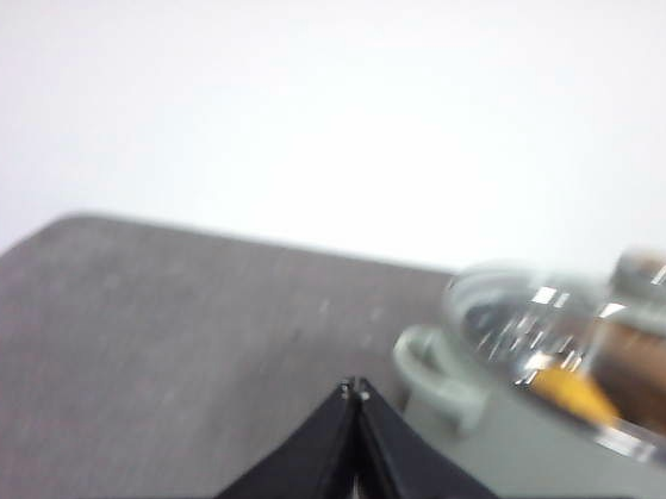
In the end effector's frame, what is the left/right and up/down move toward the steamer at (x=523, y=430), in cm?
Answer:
8.7 centimeters right / 9.6 centimeters down
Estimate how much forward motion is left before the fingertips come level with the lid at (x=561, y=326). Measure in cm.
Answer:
about 29.1 centimeters
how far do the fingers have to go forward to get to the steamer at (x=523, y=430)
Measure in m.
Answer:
about 0.121 meters
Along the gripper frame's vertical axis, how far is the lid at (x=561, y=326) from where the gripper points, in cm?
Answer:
11.5 centimeters down
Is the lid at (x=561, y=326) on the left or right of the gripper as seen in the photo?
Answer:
right
